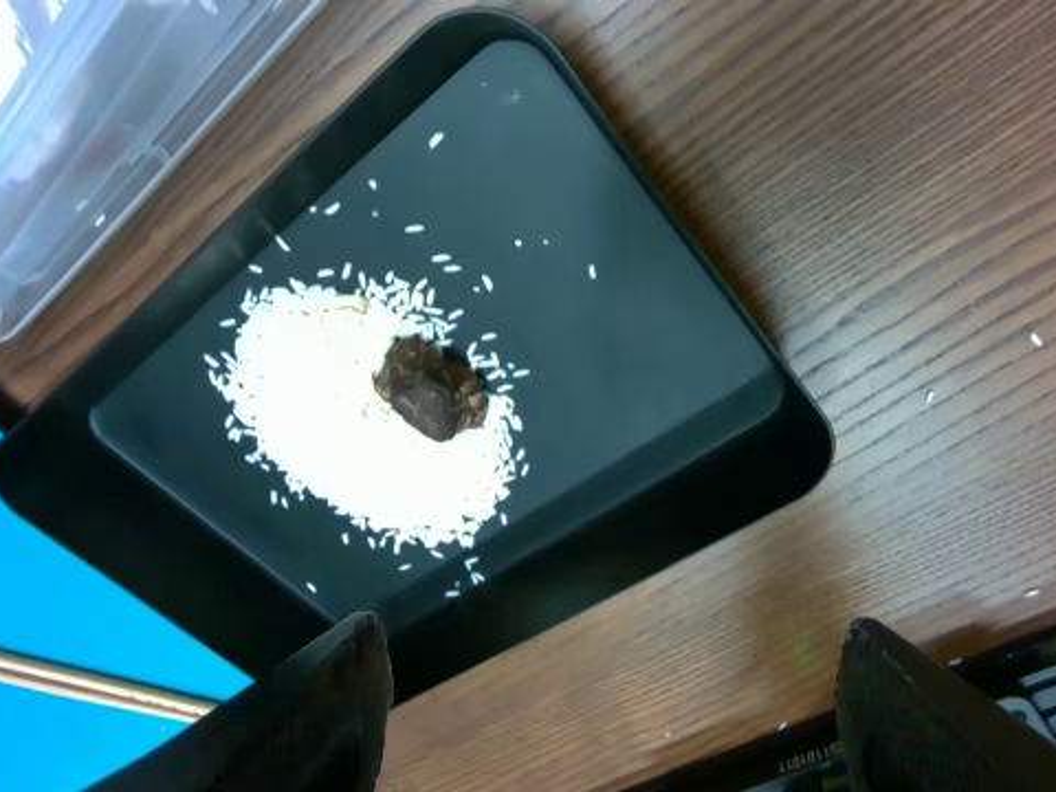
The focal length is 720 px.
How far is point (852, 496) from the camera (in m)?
0.30
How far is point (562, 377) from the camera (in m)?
0.28
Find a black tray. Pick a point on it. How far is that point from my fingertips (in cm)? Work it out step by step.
Where the fingertips would meet: at (608, 655), depth: about 9.5 cm
Black tray: at (676, 438), depth: about 28.8 cm
Ahead = object depth - fingertip depth = 28.8 - 9.5 = 19.3 cm
Right of the fingertips: about 2.7 cm
Down from the fingertips: about -1.6 cm
Total distance = sqrt(ahead^2 + right^2 + down^2) = sqrt(19.3^2 + 2.7^2 + (-1.6)^2) = 19.6 cm
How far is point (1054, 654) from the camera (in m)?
0.32
